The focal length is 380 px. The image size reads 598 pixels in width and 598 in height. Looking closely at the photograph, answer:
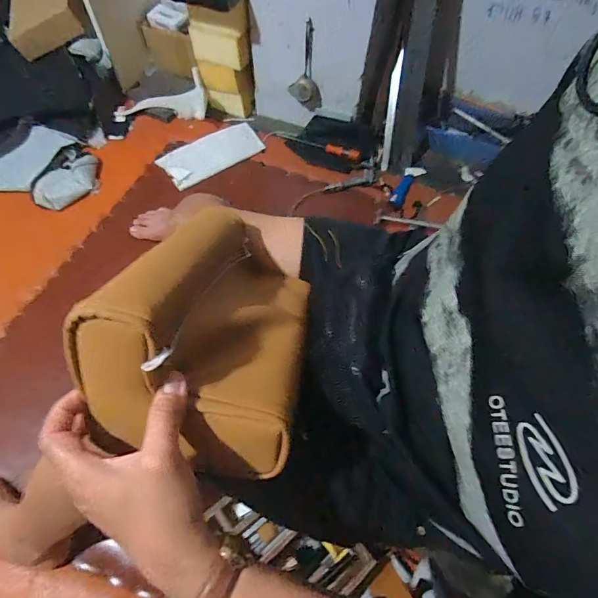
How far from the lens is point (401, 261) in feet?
1.417

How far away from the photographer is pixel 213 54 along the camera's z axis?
40.96 inches

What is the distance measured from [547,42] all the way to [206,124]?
37.84 inches

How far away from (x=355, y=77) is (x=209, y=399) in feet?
3.422

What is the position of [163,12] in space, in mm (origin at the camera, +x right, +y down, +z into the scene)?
(-405, -861, 1154)

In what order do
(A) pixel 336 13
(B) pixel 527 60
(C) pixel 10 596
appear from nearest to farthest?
(C) pixel 10 596
(A) pixel 336 13
(B) pixel 527 60

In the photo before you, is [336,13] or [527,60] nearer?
[336,13]

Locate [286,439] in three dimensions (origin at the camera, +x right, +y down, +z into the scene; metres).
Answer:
(-0.010, 0.113, 0.308)

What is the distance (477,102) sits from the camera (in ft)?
3.742

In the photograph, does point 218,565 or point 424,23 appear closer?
point 218,565

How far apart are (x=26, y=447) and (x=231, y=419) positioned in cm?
64.4

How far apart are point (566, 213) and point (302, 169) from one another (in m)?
0.933

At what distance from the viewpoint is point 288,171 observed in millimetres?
1100

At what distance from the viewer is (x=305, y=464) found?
40.8 cm

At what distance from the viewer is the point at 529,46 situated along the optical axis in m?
1.032

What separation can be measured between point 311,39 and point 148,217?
625 mm

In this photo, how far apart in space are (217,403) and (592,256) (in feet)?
0.852

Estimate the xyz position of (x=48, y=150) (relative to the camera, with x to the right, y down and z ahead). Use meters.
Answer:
(-0.693, -0.412, 1.065)

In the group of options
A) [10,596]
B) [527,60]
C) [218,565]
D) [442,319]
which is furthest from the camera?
[527,60]

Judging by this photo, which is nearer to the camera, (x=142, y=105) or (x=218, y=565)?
(x=218, y=565)

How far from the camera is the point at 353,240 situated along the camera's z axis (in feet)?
1.693

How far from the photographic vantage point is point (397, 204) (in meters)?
1.039

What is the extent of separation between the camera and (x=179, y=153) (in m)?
1.084
